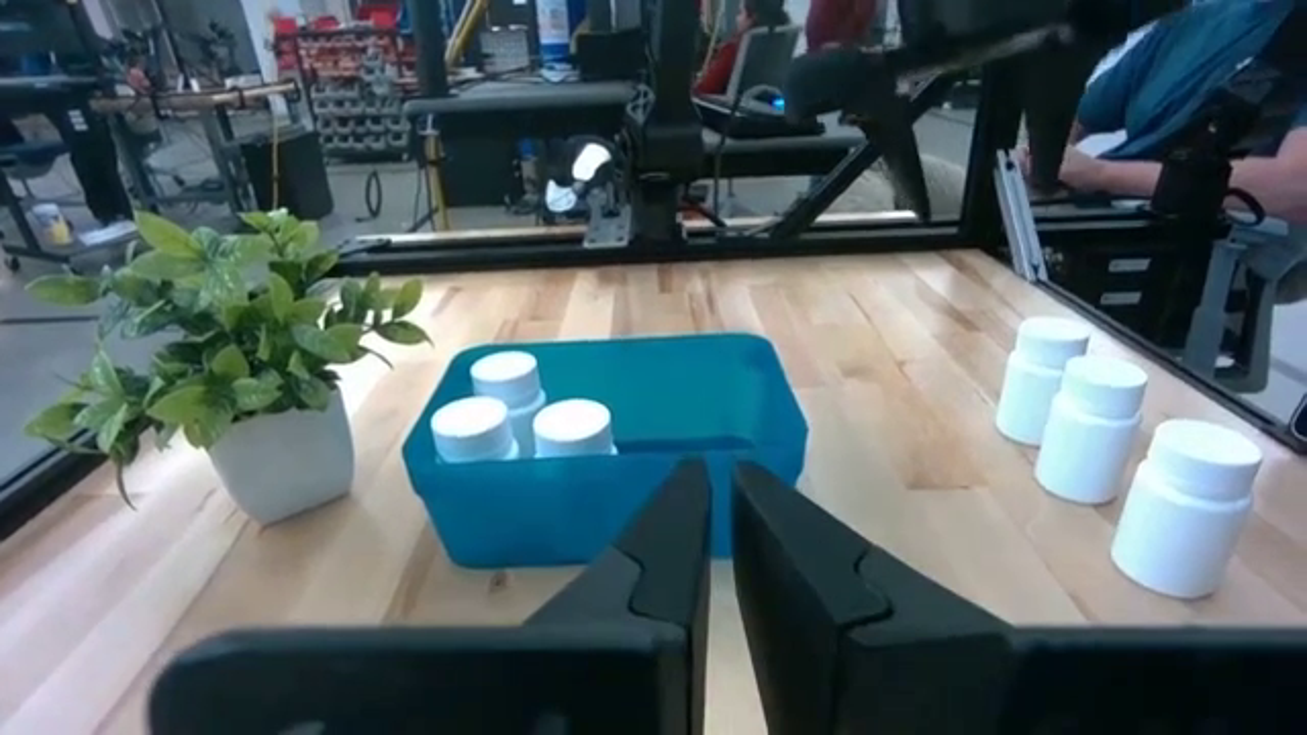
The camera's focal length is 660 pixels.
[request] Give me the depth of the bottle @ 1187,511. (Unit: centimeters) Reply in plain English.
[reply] The bottle @ 1187,511 appears at a camera distance of 27.8 cm.
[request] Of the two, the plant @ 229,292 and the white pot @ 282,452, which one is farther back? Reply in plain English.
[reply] Comparing the white pot @ 282,452 and the plant @ 229,292, the more distant object is the white pot.
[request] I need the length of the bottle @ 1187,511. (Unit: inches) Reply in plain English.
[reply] At full length, the bottle @ 1187,511 measures close to 3.1 in.
